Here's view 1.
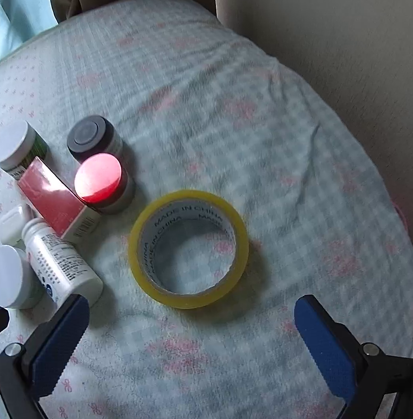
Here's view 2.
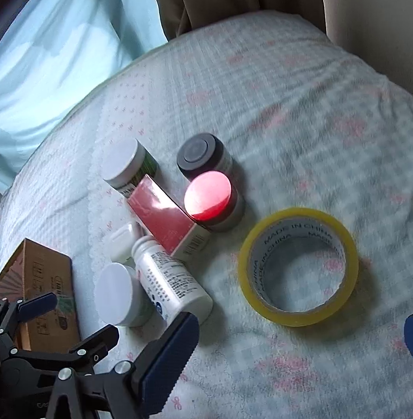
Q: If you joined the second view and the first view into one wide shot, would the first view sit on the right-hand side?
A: Yes.
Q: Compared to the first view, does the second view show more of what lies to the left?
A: Yes.
